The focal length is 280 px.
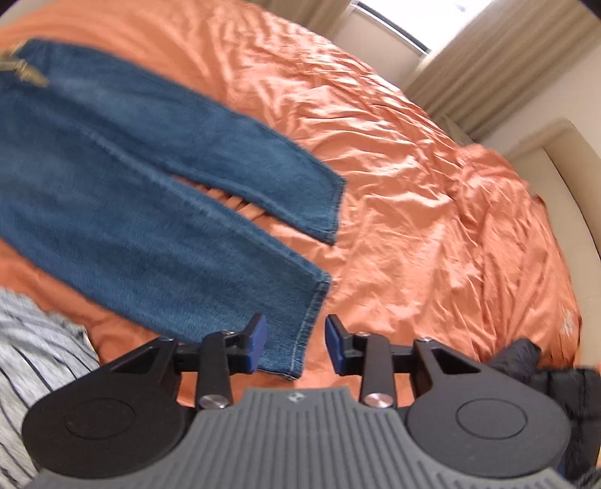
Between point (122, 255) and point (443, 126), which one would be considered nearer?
point (122, 255)

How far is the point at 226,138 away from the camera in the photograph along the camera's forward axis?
464 mm

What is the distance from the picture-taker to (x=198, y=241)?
1.155 feet

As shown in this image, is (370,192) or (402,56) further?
(402,56)

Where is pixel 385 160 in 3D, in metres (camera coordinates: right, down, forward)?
(0.227, -0.231, 0.665)

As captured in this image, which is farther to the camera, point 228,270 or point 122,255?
point 228,270

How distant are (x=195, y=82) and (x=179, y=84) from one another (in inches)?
1.65

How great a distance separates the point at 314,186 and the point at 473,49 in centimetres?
154.0

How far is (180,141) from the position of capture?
16.63 inches

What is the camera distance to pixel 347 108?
0.690 metres

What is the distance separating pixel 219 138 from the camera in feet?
1.510

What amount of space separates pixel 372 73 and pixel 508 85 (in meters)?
1.093

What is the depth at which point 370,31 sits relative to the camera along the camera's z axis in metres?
1.279

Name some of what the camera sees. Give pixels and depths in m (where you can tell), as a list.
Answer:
- grey striped garment (34, 339)
- bed (432, 158): 0.787 m

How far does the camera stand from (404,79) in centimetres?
147.9

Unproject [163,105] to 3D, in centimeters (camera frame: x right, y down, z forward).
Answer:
(-24.8, -27.3, 43.4)

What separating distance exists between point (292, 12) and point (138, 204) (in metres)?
1.597

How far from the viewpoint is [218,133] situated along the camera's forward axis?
465 mm
